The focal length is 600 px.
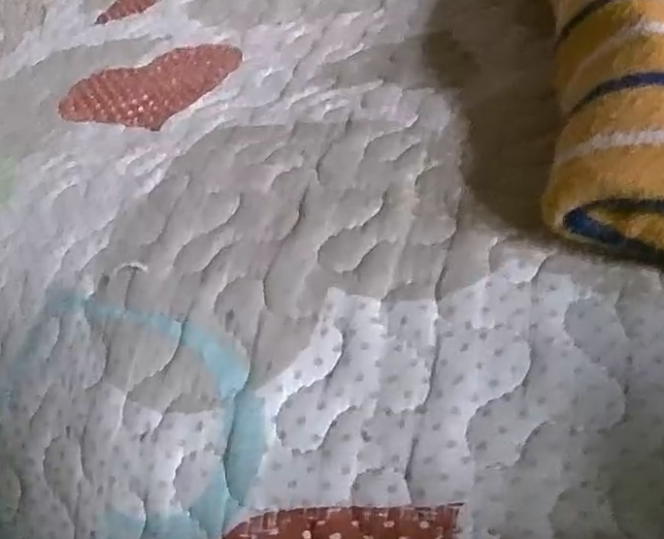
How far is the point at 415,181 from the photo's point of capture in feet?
0.565

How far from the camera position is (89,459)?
144mm

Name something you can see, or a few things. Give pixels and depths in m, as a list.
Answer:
- quilted mat (389, 369): 0.135 m

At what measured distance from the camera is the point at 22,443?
15.2 centimetres

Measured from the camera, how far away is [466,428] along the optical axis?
12.4cm

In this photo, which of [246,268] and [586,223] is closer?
[586,223]

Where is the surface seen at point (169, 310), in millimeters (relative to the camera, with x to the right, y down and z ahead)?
(-45, 9, 160)

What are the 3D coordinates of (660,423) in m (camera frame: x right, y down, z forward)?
(0.073, 0.033, 0.115)

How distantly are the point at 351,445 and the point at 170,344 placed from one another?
5.8 centimetres

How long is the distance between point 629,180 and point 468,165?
59 mm

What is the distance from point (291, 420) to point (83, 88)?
0.769 ft

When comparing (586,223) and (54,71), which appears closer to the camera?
(586,223)

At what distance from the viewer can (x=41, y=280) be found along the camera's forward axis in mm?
180

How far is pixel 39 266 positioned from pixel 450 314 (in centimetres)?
13.6

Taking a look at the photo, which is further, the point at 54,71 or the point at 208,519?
the point at 54,71

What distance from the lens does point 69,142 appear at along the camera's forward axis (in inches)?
9.52

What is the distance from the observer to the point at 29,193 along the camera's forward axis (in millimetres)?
217

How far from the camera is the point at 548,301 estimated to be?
13.6 centimetres
